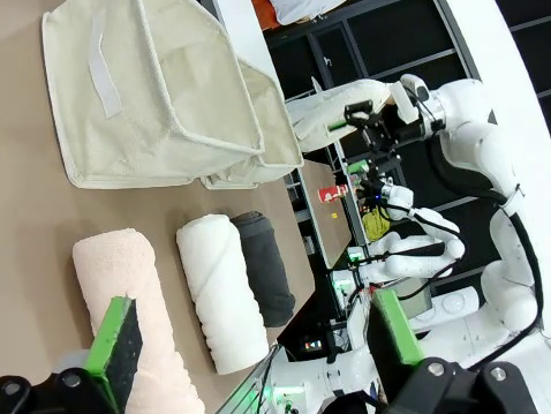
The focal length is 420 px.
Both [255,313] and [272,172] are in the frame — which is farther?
[272,172]

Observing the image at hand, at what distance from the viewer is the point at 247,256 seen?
2.302 feet

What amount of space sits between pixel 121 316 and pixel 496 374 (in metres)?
0.12

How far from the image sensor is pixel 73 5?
0.39 metres

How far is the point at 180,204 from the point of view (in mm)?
599

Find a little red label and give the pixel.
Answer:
[338,190]

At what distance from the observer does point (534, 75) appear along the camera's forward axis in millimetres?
3434

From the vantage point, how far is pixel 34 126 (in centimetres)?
35.7

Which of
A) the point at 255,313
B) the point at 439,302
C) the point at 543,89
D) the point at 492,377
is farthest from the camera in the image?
the point at 439,302

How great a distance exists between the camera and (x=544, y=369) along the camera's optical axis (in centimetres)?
304.3

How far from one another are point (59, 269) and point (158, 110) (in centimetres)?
17.3

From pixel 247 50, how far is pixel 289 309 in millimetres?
968

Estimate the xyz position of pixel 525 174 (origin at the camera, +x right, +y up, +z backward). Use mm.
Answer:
(2457, 289, -3600)

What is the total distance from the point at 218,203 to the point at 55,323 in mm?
437

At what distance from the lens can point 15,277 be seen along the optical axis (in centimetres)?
29.2

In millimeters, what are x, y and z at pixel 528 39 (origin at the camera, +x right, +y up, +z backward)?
(2544, 1612, -3390)

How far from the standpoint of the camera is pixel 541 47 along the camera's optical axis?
3366 millimetres

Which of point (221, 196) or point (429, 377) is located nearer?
point (429, 377)
